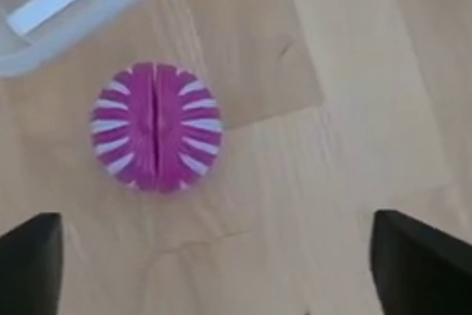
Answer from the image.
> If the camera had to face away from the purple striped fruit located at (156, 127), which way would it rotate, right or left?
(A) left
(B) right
(B) right
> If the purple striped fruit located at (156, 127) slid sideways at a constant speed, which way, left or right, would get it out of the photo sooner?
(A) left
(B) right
(A) left
